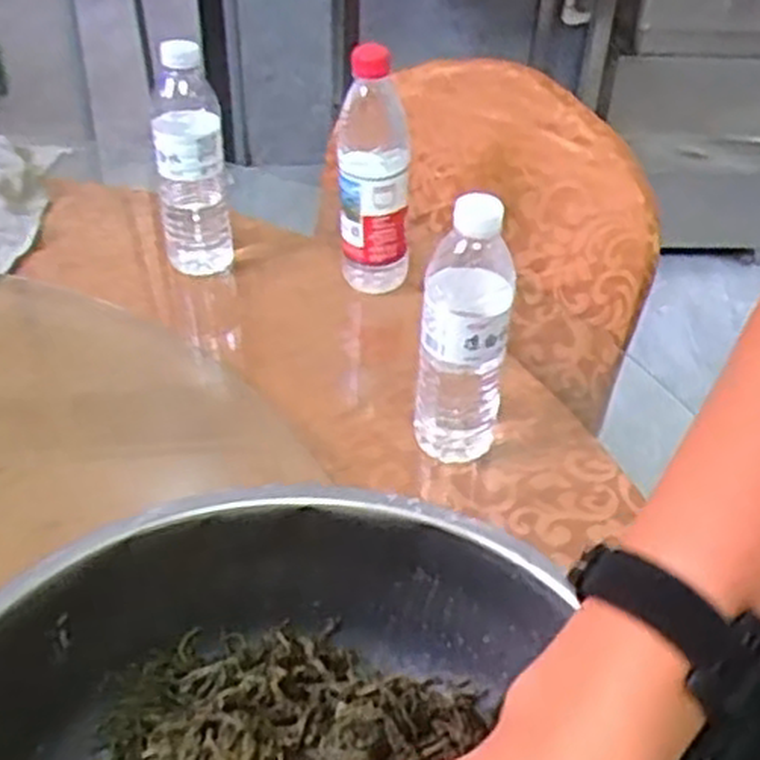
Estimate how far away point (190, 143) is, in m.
0.807
